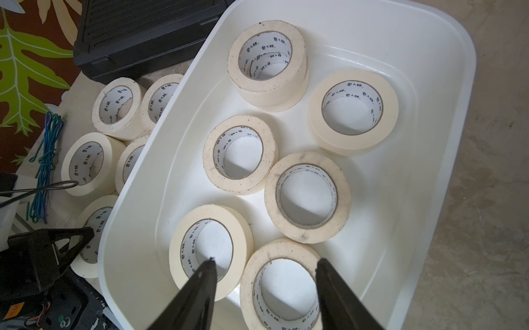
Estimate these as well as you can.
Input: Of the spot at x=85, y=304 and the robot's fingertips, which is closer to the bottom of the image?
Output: The spot at x=85, y=304.
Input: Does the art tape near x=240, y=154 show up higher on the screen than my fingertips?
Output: Yes.
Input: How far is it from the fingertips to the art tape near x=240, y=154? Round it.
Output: 9in.
